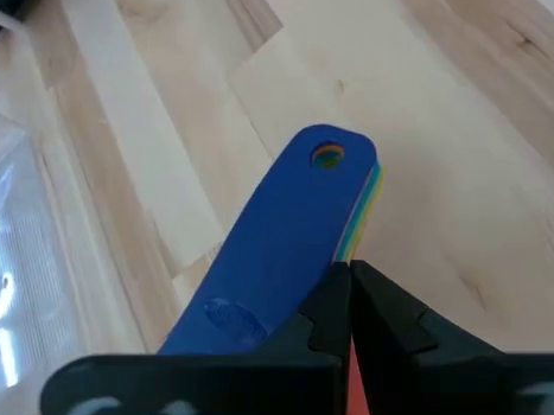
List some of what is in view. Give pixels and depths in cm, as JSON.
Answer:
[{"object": "blue top handle", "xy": [285, 244], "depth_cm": 11.5}]

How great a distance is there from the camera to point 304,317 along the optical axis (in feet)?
0.231

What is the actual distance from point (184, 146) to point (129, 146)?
46mm

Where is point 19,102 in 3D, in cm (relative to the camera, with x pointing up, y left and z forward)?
(8.5, 20.7, 32.9)

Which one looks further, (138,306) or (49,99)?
(49,99)

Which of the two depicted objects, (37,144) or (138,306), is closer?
(138,306)

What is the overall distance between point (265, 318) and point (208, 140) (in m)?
0.140

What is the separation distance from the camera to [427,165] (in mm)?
161

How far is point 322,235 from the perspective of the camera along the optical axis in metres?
0.113

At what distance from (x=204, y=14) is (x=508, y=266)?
0.720 feet

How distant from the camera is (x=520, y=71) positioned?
149 mm

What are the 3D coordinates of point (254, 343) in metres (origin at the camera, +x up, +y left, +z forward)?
(-0.038, 0.006, 0.108)

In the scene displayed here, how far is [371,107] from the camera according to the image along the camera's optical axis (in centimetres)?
17.8

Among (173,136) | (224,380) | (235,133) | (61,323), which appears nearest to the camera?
(224,380)

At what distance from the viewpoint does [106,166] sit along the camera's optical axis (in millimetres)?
265

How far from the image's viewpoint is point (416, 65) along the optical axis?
6.71 inches

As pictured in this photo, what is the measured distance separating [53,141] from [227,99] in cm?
15.6

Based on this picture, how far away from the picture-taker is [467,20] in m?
0.162
